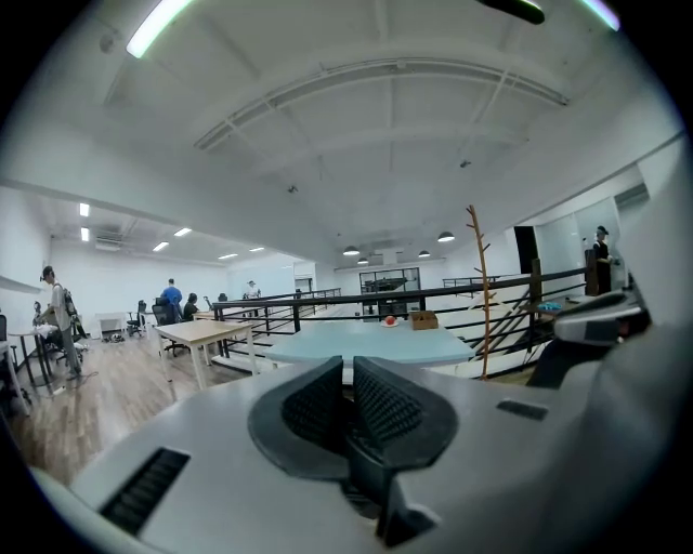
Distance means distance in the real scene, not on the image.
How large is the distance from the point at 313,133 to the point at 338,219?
3.54 metres

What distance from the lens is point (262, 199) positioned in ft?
11.02

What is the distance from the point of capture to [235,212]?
2.74 meters

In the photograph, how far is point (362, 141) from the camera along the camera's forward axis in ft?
8.36

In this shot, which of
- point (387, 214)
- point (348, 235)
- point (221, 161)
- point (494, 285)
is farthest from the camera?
point (348, 235)

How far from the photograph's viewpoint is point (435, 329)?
3.670ft

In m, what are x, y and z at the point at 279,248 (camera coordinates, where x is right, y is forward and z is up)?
(-1.779, 4.169, 0.727)

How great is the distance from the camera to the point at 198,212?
2.01 metres

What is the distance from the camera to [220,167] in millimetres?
2194

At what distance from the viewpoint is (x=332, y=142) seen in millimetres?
2528

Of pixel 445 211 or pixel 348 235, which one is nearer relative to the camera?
pixel 445 211

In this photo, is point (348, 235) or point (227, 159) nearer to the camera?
point (227, 159)

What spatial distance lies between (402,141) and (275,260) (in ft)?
18.65

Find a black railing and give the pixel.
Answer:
(324, 305)

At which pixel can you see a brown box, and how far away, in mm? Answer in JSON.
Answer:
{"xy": [423, 319], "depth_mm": 1193}

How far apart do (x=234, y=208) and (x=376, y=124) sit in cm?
302.0

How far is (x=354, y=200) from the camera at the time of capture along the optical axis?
4736 mm

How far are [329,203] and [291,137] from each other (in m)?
2.56

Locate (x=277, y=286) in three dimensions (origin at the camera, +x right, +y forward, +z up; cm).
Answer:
(-257.0, 584.9, -40.9)
